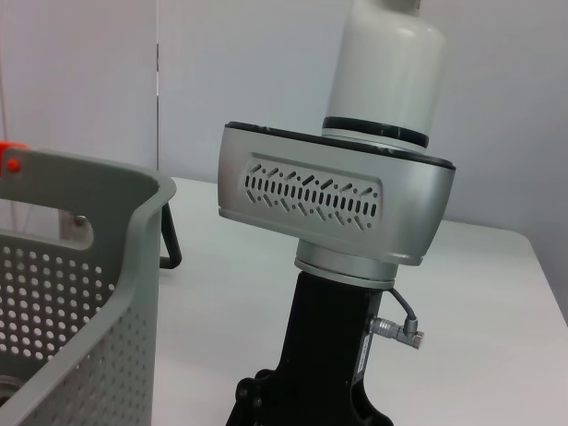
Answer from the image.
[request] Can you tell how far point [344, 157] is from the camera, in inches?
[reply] 9.7
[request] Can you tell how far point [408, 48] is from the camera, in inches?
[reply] 10.2
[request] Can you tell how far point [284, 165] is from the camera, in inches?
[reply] 10.1
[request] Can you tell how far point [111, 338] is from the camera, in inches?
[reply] 10.8
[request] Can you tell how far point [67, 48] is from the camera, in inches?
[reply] 25.7
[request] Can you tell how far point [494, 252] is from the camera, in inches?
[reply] 30.3
